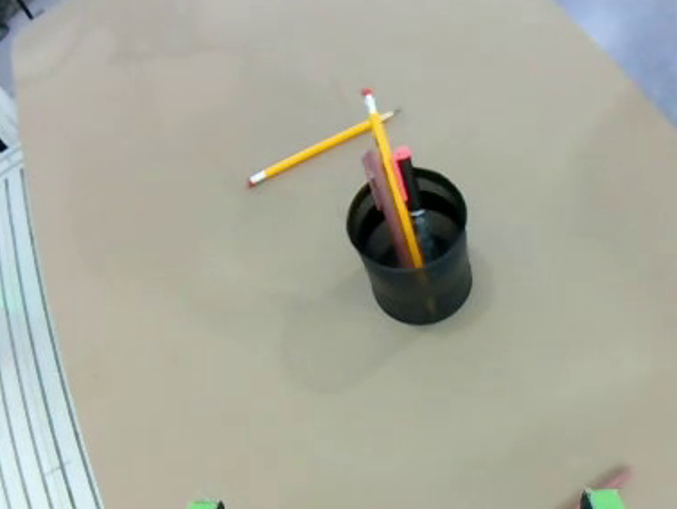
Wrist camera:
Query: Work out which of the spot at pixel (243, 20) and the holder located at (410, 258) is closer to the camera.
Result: holder located at (410, 258)
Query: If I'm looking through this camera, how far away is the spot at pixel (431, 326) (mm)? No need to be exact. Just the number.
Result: 508
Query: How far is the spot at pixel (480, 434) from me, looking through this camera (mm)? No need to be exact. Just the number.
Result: 460
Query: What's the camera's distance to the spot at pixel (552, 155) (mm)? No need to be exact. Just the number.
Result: 557
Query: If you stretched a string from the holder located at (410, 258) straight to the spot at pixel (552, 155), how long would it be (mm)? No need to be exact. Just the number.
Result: 192
